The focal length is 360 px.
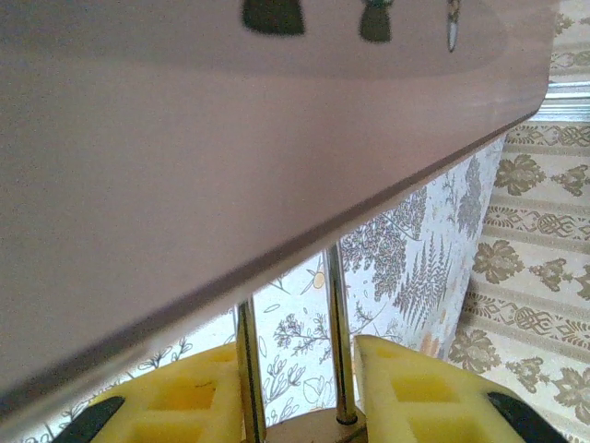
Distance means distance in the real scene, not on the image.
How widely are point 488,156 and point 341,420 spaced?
0.466m

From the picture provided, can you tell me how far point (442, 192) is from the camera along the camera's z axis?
13.31 inches

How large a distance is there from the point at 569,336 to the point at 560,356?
29 mm

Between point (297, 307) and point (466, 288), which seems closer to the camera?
point (297, 307)

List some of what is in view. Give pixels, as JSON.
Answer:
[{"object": "pink flat box", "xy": [230, 139]}]

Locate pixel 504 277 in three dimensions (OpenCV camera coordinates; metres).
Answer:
(0.309, 0.083, 0.533)

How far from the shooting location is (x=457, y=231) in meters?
0.407

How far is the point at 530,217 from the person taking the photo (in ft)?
1.757

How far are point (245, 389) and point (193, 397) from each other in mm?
12

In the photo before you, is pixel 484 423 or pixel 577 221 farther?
pixel 577 221

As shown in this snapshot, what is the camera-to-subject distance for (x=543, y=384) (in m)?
0.473

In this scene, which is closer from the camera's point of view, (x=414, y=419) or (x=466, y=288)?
(x=414, y=419)

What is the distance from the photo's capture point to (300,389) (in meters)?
0.201

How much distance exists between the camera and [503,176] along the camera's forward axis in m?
0.574

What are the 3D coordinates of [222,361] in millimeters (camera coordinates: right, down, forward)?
(-16, 30, 78)

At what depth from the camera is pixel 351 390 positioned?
0.078 m

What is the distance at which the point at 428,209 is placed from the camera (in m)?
0.316

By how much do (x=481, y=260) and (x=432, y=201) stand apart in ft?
0.981
